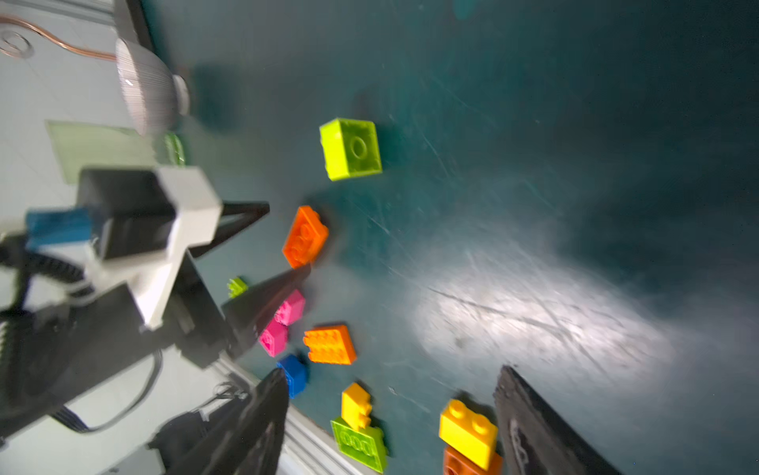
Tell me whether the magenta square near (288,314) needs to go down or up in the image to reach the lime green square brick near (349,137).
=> Up.
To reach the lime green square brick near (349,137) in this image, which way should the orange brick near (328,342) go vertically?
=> Up.
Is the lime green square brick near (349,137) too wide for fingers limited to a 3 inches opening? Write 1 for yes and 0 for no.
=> 0
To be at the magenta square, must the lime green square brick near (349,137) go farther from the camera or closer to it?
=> Farther.
